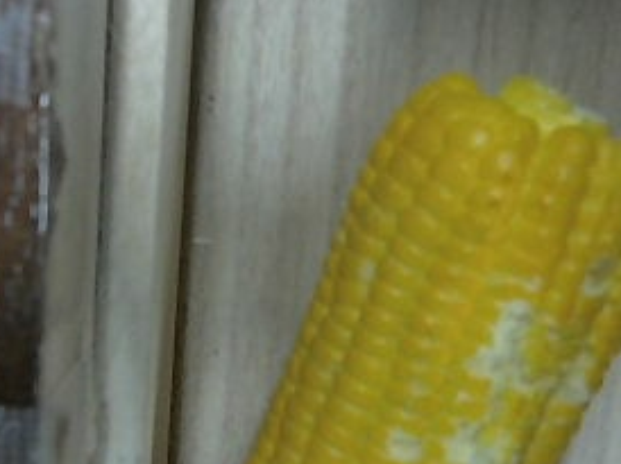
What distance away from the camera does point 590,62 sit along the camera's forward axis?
21.4 centimetres

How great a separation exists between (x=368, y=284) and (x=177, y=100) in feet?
0.155

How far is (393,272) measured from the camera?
0.171m

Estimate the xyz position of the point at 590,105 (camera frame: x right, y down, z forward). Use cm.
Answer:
(5.7, -2.6, 21.6)

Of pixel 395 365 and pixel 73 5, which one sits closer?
pixel 73 5

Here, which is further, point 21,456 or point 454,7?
point 454,7

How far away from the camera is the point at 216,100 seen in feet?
0.689

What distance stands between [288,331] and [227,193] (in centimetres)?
3.2

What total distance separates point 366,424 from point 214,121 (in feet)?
0.232

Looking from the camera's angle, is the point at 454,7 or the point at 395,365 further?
the point at 454,7

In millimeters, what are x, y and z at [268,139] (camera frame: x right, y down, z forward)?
(-9, -19, 213)

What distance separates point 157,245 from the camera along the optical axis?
0.182 m

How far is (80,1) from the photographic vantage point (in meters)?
0.148

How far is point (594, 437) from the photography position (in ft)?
0.772

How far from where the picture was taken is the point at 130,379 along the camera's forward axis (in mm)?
183

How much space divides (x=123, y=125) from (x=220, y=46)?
0.044 m

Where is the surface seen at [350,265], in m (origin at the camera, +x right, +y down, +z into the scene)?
(0.007, 0.006, 0.179)

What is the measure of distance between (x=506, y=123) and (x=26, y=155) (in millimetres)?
74

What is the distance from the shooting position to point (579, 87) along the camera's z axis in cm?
21.5

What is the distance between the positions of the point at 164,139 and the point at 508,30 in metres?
0.077

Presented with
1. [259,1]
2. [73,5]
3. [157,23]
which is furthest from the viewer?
[259,1]

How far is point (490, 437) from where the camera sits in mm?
172

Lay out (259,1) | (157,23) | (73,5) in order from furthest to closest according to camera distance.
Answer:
(259,1)
(157,23)
(73,5)
